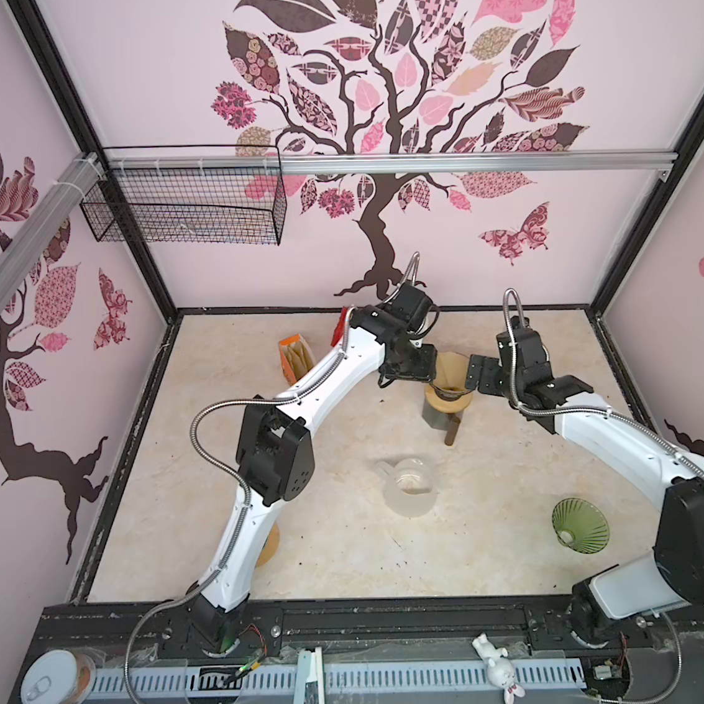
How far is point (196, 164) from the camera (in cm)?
91.0
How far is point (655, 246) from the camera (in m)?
1.08
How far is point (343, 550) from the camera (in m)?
0.84
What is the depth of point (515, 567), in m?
0.82
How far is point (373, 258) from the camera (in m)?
1.16
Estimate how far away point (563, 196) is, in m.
1.04
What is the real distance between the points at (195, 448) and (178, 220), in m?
0.59
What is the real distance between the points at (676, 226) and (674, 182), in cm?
11.3
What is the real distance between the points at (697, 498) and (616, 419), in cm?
13.5
